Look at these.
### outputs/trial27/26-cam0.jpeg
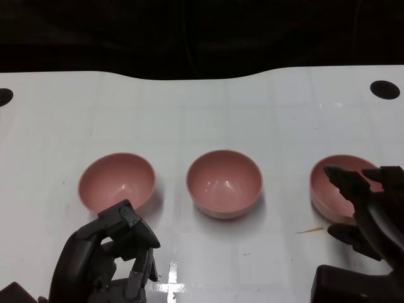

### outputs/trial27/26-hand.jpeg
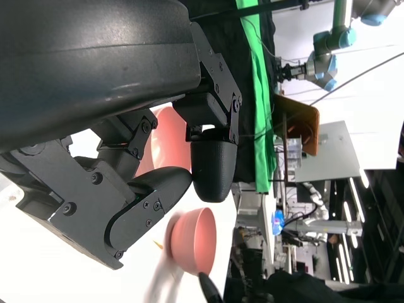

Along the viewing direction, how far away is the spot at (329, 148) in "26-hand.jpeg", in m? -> ~1.58m
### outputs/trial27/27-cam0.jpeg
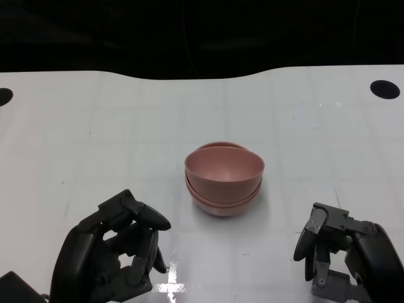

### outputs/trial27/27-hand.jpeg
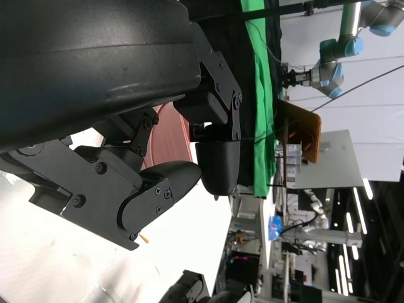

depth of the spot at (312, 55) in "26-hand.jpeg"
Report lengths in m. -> ~1.35m
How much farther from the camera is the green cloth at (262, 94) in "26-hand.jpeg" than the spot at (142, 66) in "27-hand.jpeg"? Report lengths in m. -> 1.00m
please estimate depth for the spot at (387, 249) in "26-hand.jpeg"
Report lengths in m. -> ~3.83m
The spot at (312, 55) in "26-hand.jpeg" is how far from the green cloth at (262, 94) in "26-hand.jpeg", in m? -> ~0.52m
